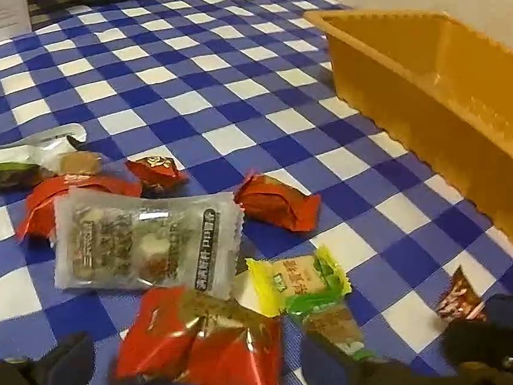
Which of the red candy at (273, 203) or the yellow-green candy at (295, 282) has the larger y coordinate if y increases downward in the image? the yellow-green candy
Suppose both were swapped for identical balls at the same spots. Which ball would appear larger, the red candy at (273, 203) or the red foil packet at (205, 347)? the red foil packet
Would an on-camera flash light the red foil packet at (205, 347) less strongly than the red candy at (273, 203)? no
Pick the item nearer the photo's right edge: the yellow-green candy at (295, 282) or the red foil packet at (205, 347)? the yellow-green candy
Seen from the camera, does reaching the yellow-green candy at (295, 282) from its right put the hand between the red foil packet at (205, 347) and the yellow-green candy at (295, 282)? no
